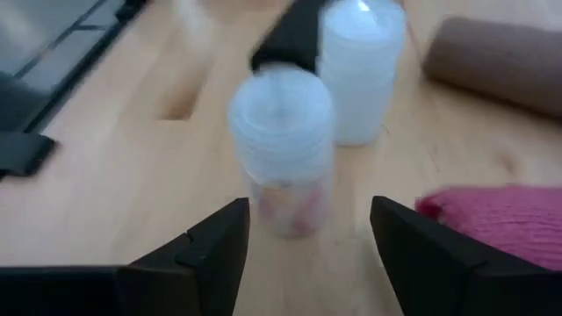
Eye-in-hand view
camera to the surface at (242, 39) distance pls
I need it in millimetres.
224 millimetres

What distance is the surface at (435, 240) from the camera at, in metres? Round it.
0.07 metres

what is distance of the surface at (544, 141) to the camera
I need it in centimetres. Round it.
14 centimetres

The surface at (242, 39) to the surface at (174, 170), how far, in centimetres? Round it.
13 centimetres

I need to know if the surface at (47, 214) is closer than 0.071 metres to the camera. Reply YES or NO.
NO

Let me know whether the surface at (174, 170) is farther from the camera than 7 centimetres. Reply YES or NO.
YES

